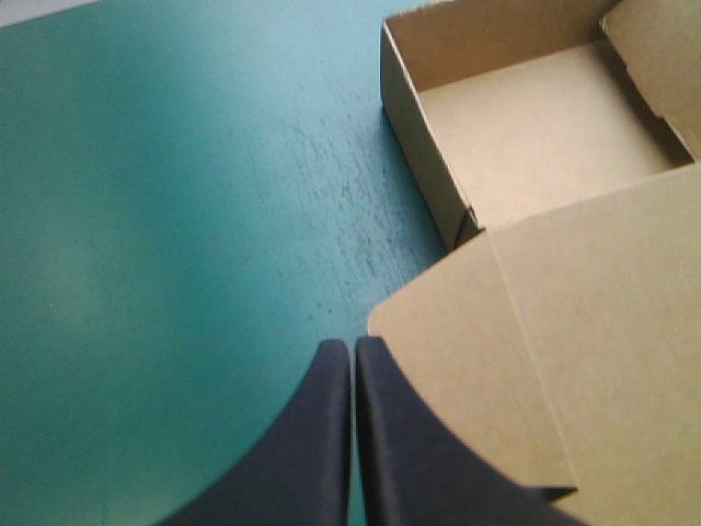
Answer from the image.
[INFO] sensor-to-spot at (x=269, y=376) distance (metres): 0.429
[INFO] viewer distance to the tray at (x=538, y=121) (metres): 0.513
